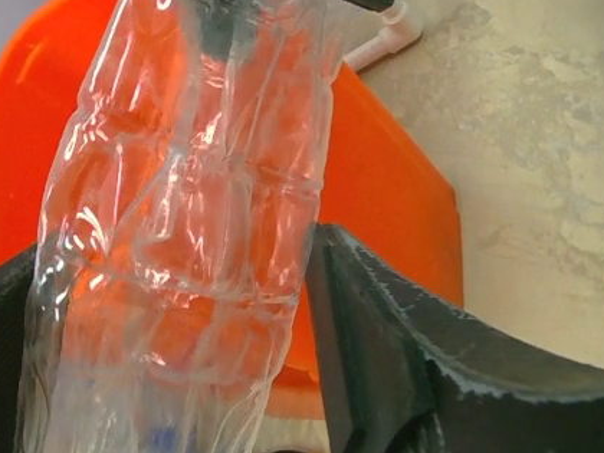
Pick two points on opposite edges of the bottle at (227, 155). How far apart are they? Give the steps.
Real size ≈ 5.5 cm
Endpoints: (70, 120), (321, 177)
Size in pixels = √((321 − 70)² + (177 − 120)²) = 257 px
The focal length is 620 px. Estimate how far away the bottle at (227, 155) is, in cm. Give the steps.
Depth = focal length × real size ÷ size in pixels = 620 × 5.5 ÷ 257 = 13.3 cm
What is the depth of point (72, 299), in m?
0.115
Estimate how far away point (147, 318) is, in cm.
11.6
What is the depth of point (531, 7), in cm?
66.9
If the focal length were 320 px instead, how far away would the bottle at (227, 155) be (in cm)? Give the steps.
Depth = focal length × real size ÷ size in pixels = 320 × 5.5 ÷ 257 = 6.8 cm
